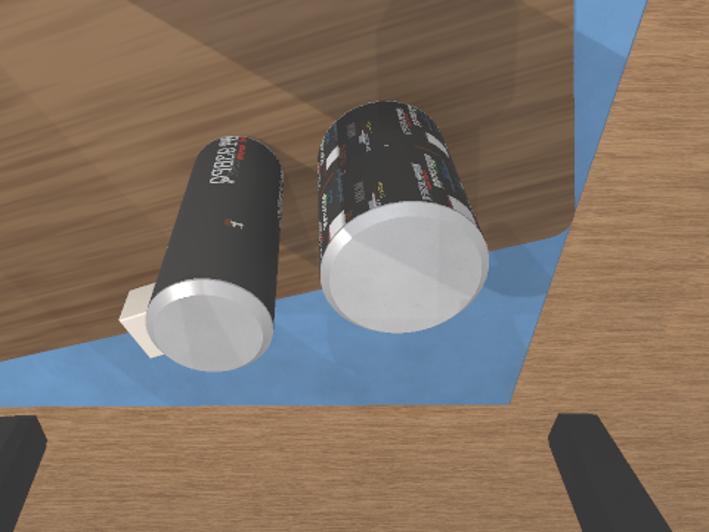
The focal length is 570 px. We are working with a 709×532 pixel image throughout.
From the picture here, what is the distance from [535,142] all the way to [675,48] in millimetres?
770

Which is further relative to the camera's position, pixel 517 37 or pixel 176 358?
pixel 517 37

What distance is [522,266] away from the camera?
398mm

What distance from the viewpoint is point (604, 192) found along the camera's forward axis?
1099 mm

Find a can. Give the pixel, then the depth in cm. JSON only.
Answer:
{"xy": [395, 222], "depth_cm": 23.1}

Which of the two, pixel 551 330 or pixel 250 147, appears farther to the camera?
pixel 551 330

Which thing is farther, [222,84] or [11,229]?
[11,229]

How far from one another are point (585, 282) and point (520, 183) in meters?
0.97

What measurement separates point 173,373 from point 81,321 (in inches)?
3.26

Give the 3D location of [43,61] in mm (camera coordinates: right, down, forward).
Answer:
(-162, -107, 286)

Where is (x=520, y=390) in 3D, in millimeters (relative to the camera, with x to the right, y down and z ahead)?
(411, 311, 1453)

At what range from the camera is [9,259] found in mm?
363

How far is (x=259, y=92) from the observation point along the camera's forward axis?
0.31m

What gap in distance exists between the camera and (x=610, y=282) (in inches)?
48.93

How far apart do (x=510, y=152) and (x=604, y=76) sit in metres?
0.06

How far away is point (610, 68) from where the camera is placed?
1.034 ft

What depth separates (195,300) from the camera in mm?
219

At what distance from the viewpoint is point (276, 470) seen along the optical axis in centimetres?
162.3
